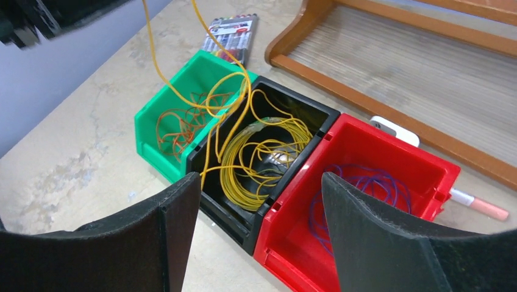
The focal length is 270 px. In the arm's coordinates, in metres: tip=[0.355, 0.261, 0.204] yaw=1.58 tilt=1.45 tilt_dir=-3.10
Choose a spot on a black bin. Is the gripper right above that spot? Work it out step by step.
Black bin: pixel (239, 222)
Spot straight below the gripper: (305, 245)
Offset right in the picture ~ -0.072 m
Offset up in the picture ~ 0.025 m
Picture right, in the arm's axes = (cos(yaw), sin(yaw)) = (cos(1.58), sin(1.58)) = (-0.009, 1.000)
Picture up, in the arm's axes = (-sin(yaw), cos(yaw)) = (-1.000, -0.009)
Move = offset right * picture right + offset up * picture up = -0.072 * (-0.009, 1.000) + 0.025 * (-1.000, -0.009) = (-0.024, -0.072) m
Target = tip + move = (0.355, 0.261) + (-0.024, -0.072) = (0.331, 0.189) m
Length of the move = sqrt((-0.024)**2 + (-0.072)**2) = 0.076 m
Lined up (within 0.02 m)? 0.076 >= 0.02, so no
